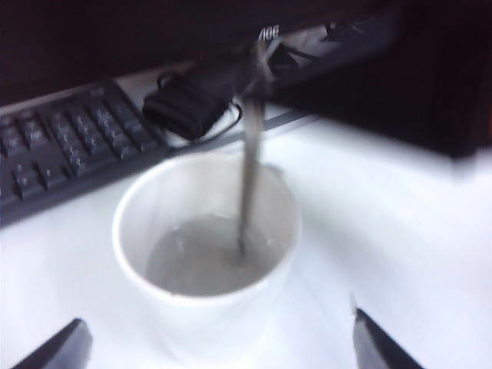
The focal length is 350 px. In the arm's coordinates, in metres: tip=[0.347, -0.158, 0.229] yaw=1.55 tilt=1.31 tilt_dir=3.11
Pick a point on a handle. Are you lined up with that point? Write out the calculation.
Handle: at (250, 180)
Going straight down, the gripper lands: below the image
Gap right in the image ≈ 0.008 m
Gap up in the image ≈ 0.092 m
Image right, in the arm's axes = (cos(yaw), sin(yaw)) = (cos(1.55), sin(1.55)) = (0.021, 1.000)
Image up, in the arm's axes = (-sin(yaw), cos(yaw)) = (-1.000, 0.021)
Move = gap right × image right + gap up × image up = 0.008 × (0.021, 1.000) + 0.092 × (-1.000, 0.021) = (-0.092, 0.010) m
New position = tip + move = (0.347, -0.158) + (-0.092, 0.010) = (0.255, -0.148) m
Distance to move = √((-0.092)² + 0.010²) = 0.093 m
Lined up (within 0.02 m)? 0.093 ≥ 0.02, so no
